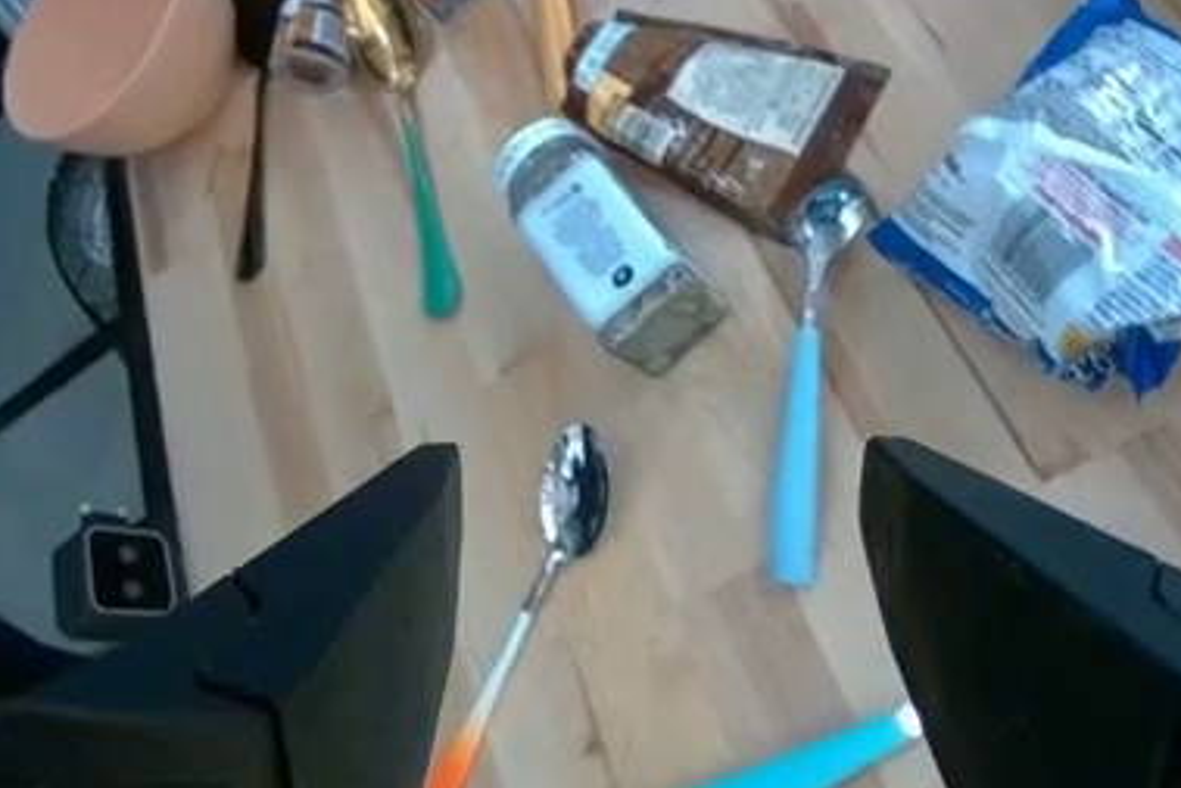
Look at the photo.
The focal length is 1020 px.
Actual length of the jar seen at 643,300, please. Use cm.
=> 11.4cm
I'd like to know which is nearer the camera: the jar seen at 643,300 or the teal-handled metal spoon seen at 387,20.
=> the jar
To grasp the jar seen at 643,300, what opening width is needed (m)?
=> 0.043m
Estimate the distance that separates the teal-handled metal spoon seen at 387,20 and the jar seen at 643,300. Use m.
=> 0.244m
